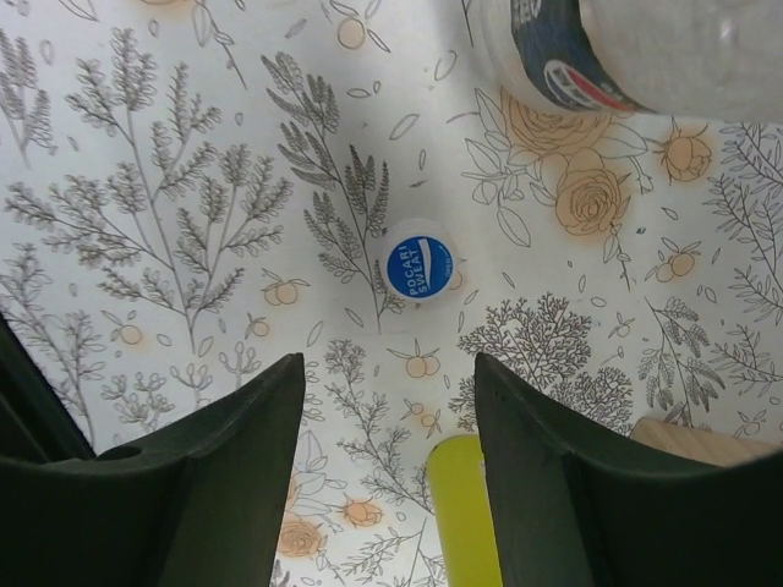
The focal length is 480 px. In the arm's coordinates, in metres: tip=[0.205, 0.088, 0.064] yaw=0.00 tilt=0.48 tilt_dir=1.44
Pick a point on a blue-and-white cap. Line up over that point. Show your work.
Blue-and-white cap: pixel (419, 264)
Where the gripper would land: (380, 293)
Gap right in the picture ≈ 0.014 m
Gap up in the picture ≈ 0.018 m
Picture right, in the arm's axes = (cos(yaw), sin(yaw)) = (cos(0.00), sin(0.00)) = (1.000, 0.000)
Picture up, in the arm's axes = (-sin(yaw), cos(yaw)) = (0.000, 1.000)
Move = gap right × picture right + gap up × picture up = 0.014 × (1.000, 0.000) + 0.018 × (0.000, 1.000) = (0.014, 0.018) m
New position = tip + move = (0.205, 0.088) + (0.014, 0.018) = (0.219, 0.106) m
Length of the move = √(0.014² + 0.018²) = 0.023 m
Lined up to begin with (within 0.02 m)? 0.023 ≥ 0.02, so no
